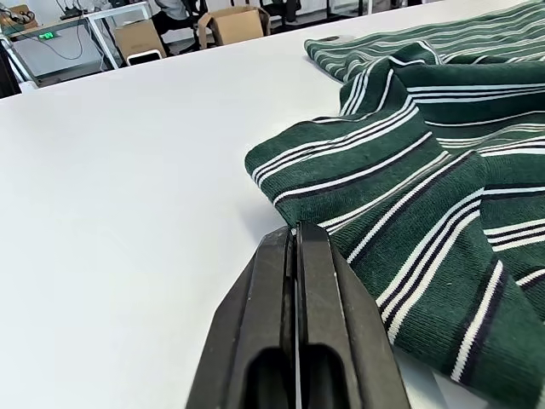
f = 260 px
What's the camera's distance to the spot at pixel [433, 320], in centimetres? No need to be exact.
Its depth is about 7 cm.
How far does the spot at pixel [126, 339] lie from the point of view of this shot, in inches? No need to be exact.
Close to 4 in.
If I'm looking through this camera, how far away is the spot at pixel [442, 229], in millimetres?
I'd say 91 mm.
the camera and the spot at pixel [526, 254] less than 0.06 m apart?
No.
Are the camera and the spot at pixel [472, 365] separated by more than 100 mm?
No.
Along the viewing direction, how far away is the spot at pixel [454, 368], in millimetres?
68 mm or so.
